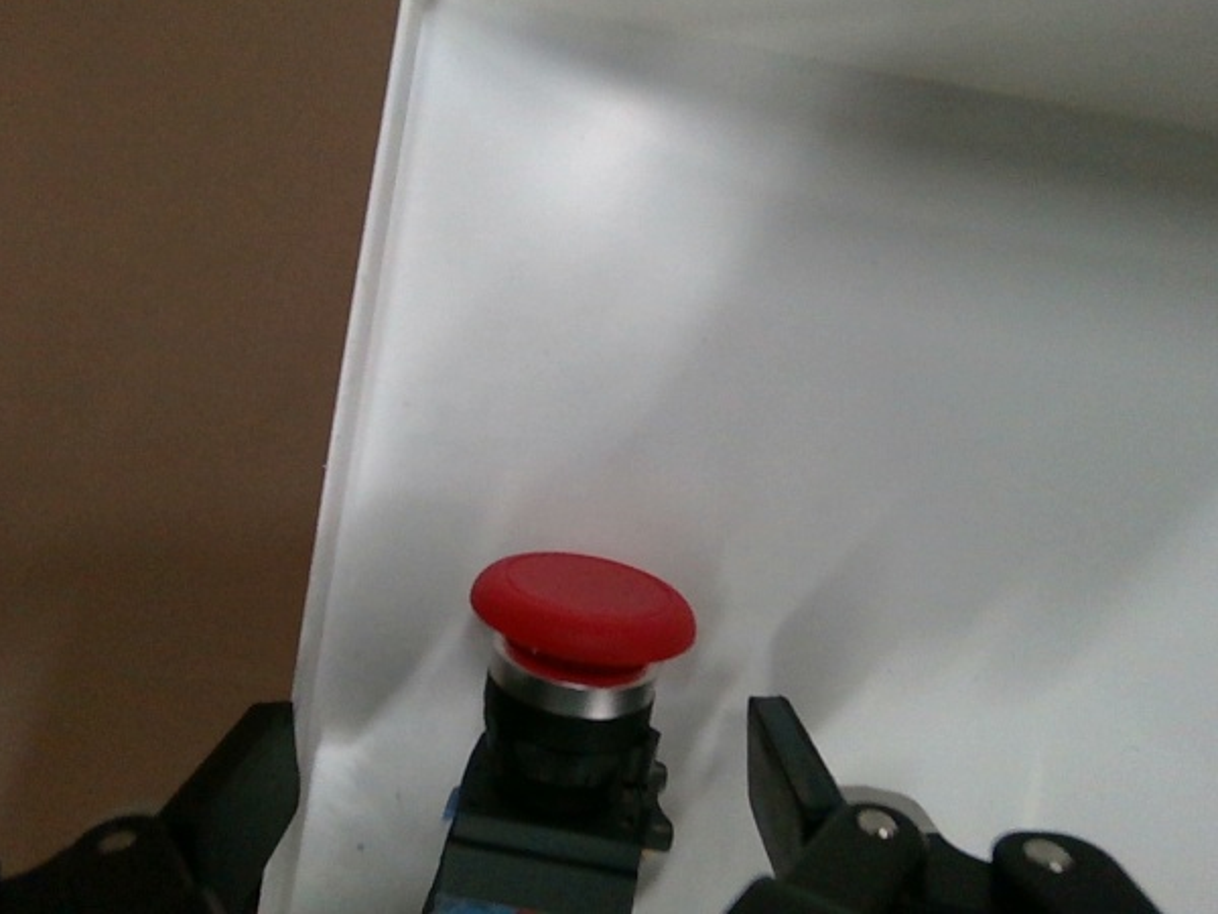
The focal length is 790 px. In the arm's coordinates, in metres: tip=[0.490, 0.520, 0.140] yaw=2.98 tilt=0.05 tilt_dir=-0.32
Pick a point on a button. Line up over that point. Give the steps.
Button: at (573, 701)
Where the gripper would land: (543, 616)
Gap right in the picture: about 0.009 m
Gap up in the picture: about -0.023 m
Picture right, in the arm's axes = (cos(yaw), sin(yaw)) = (cos(2.98), sin(2.98)) = (-0.987, 0.161)
Picture up, in the arm's axes = (-sin(yaw), cos(yaw)) = (-0.161, -0.987)
Move = gap right * picture right + gap up * picture up = 0.009 * (-0.987, 0.161) + (-0.023) * (-0.161, -0.987) = (-0.005, 0.024) m
Target = tip + move = (0.490, 0.520) + (-0.005, 0.024) = (0.485, 0.544) m
Distance to move = sqrt((-0.005)^2 + 0.024^2) = 0.025 m
Lined up already (within 0.02 m)? 0.025 >= 0.02, so no
